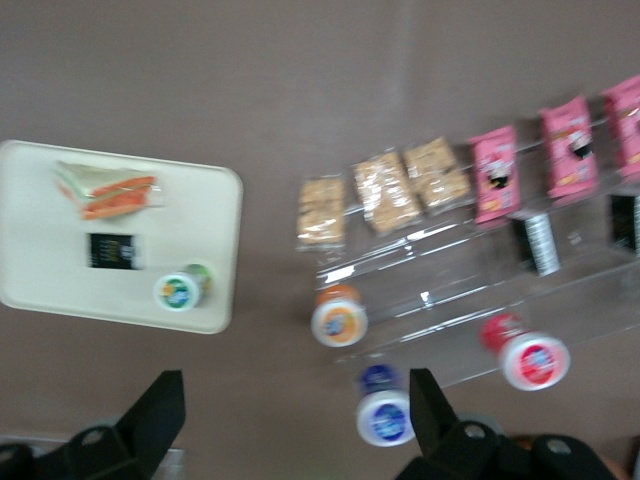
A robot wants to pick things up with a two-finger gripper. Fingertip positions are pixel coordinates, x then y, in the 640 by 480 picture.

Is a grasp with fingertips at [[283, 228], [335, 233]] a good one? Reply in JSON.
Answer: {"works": false, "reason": "finger_hits_object"}

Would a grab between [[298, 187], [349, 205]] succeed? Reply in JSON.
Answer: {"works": true}

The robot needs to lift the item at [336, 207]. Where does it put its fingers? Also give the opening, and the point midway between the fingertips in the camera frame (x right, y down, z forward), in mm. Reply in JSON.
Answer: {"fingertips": [[293, 212], [350, 212]], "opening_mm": 84, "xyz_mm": [-4, -42, 569]}

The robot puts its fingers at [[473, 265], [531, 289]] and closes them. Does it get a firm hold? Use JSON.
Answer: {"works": false, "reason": "misses"}

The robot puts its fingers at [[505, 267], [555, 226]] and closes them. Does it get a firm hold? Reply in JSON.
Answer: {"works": true}

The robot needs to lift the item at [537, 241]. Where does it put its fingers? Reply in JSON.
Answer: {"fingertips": [[522, 207], [534, 275]]}

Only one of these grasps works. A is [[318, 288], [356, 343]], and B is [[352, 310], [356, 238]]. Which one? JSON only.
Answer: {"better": "A", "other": "finger_hits_object"}

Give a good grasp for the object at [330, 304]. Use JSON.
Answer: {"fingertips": [[306, 316], [372, 314]]}

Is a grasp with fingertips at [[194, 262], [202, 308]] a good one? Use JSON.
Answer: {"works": true}

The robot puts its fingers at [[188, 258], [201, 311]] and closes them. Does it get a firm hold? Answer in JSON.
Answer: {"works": true}

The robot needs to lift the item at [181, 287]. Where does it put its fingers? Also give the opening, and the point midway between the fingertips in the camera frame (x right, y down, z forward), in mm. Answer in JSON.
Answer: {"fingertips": [[170, 265], [200, 308]], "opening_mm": 76, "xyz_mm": [-200, 67, 553]}

